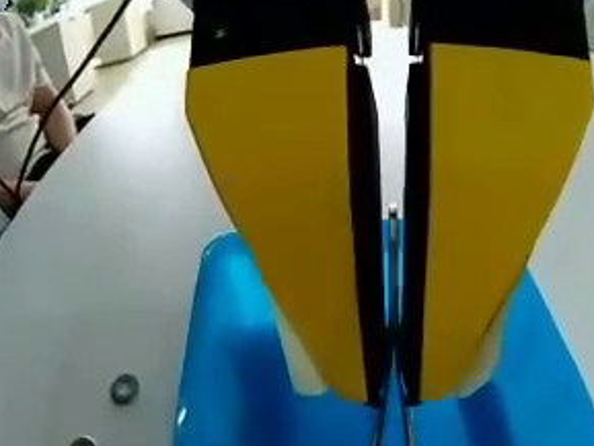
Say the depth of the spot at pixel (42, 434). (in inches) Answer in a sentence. The spot at pixel (42, 434) sits about 6.4 inches away.
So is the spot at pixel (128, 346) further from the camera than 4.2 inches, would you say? Yes
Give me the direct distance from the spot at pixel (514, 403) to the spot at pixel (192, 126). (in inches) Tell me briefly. Just about 5.8 inches.
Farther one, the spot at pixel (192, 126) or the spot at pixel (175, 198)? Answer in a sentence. The spot at pixel (175, 198) is the more distant one.
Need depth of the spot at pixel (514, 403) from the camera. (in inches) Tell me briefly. Roughly 5.3 inches from the viewpoint.
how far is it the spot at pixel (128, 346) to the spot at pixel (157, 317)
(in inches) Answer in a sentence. The distance is about 0.9 inches.
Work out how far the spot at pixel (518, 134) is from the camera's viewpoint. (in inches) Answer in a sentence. The spot at pixel (518, 134) sits about 1.8 inches away.
